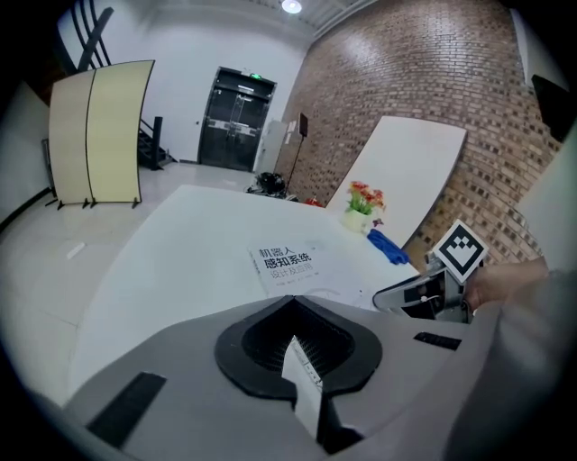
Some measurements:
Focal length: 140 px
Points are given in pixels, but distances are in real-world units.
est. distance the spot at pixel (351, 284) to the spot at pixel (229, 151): 518 cm
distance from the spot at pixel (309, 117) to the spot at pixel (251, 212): 315 cm
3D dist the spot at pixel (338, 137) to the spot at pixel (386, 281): 213 cm
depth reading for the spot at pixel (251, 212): 38 cm
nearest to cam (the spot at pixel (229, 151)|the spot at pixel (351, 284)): the spot at pixel (351, 284)
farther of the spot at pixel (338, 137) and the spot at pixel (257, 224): the spot at pixel (338, 137)
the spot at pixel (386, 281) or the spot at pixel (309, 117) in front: the spot at pixel (386, 281)
